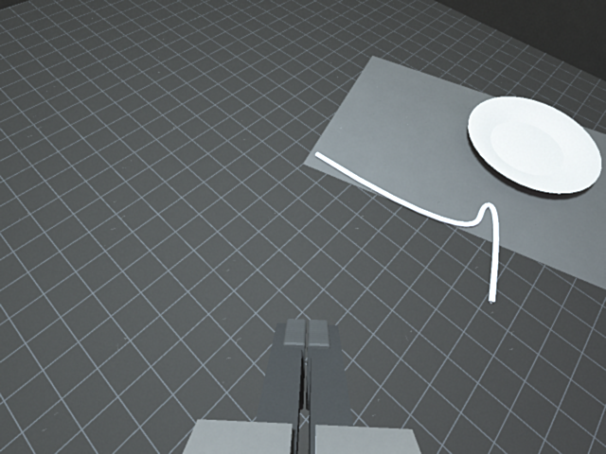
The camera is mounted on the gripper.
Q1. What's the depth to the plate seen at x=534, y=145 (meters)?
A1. 0.47 m

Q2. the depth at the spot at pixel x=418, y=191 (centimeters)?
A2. 42 cm

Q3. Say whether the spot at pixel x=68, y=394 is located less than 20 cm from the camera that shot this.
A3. no

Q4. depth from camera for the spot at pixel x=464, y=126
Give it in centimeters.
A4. 49 cm

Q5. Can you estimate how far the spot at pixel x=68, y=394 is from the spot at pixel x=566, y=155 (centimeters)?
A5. 67 cm

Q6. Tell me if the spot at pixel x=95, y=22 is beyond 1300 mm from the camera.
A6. no

